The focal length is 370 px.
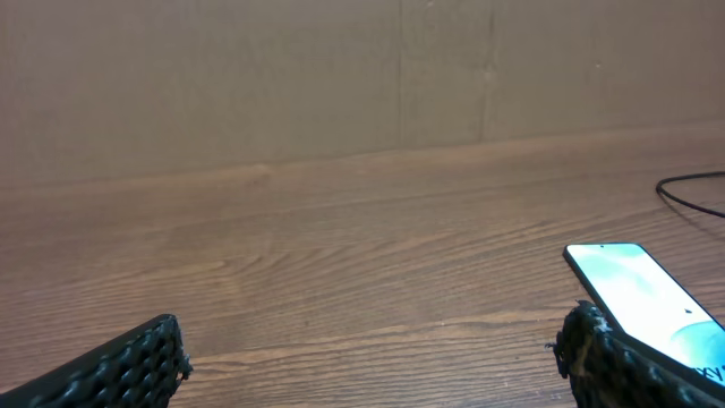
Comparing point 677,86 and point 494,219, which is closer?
point 494,219

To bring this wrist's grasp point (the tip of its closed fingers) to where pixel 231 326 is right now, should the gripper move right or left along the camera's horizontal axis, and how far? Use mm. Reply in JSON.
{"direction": "left", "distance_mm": 112}

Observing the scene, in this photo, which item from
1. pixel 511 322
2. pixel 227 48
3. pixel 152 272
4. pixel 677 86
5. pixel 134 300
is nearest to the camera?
pixel 511 322

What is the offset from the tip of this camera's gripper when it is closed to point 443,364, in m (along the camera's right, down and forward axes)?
(0.060, 0.084, 0.177)

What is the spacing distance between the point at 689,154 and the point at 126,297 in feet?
2.539

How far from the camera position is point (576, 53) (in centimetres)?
60.0

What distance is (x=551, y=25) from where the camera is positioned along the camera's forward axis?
0.575 m

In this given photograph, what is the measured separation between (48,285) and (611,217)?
616 millimetres

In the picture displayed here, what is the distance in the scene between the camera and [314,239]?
416 millimetres

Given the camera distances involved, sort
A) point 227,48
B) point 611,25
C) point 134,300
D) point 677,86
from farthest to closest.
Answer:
point 677,86, point 611,25, point 227,48, point 134,300

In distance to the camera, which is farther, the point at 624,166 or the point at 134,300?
the point at 624,166

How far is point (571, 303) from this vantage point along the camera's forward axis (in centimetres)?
31.6

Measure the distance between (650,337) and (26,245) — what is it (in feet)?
2.110

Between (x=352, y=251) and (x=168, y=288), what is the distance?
186 mm

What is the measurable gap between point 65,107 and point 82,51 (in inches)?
3.49

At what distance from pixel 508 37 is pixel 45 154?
0.740 metres

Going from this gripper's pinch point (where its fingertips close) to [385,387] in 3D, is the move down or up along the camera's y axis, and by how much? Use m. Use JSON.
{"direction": "down", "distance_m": 0.095}

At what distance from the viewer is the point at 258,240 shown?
0.419 meters

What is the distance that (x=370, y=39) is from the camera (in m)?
0.550

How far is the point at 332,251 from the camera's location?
1.304ft

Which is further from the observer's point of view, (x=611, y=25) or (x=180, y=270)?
(x=611, y=25)

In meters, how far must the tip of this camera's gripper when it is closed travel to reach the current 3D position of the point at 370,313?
0.231

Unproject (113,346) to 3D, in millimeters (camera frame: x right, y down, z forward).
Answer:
(-52, 29, 76)

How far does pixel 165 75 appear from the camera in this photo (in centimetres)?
53.4

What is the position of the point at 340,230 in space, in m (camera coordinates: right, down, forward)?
(-0.027, 0.030, 0.429)

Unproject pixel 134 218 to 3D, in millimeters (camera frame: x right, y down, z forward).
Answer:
(-300, 17, 479)

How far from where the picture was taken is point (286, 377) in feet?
0.882
